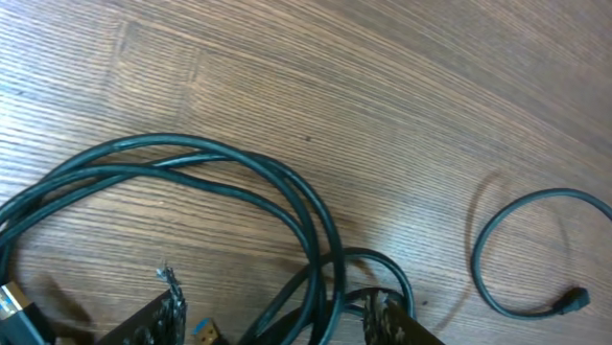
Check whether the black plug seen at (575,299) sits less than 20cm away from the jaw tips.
no
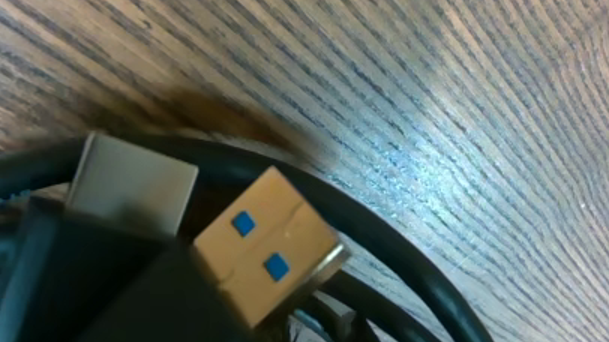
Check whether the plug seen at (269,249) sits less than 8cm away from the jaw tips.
yes
